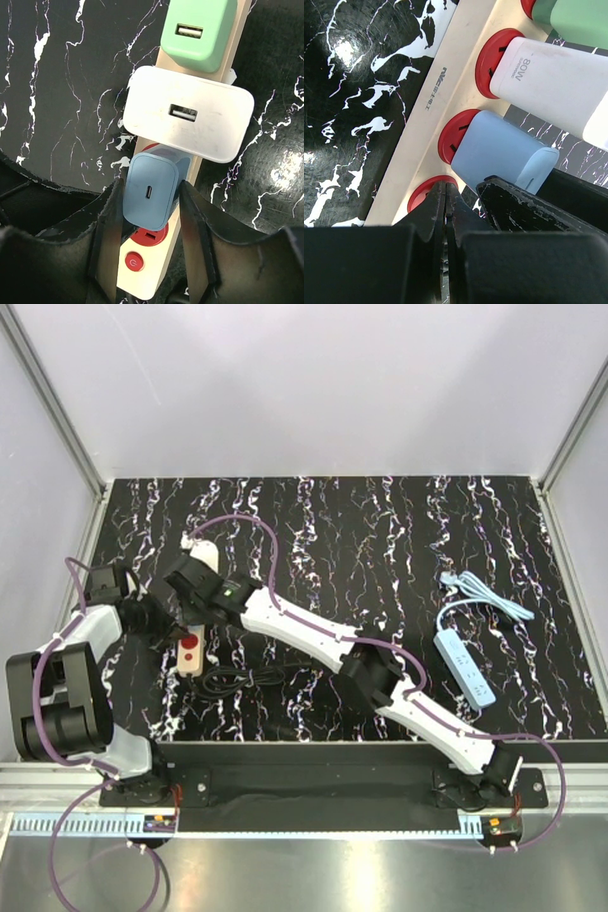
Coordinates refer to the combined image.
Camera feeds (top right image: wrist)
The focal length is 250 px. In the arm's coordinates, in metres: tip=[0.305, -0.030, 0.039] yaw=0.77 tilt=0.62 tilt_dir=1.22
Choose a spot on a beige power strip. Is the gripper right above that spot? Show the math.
Beige power strip: pixel (458, 63)
Where the gripper would land: (419, 157)
Offset right in the picture ≈ 0.015 m
Offset up in the picture ≈ 0.068 m
Picture right, in the arm's axes = (cos(yaw), sin(yaw)) = (cos(0.77), sin(0.77)) = (0.718, 0.696)
Picture up, in the arm's axes = (-sin(yaw), cos(yaw)) = (-0.696, 0.718)
Move = offset right × picture right + offset up × picture up = 0.015 × (0.718, 0.696) + 0.068 × (-0.696, 0.718) = (-0.037, 0.059) m
New position = tip + move = (0.305, -0.030) + (-0.037, 0.059) = (0.268, 0.029) m
Length of the move = √((-0.037)² + 0.059²) = 0.070 m
Lined up (within 0.02 m)? 0.070 ≥ 0.02, so no
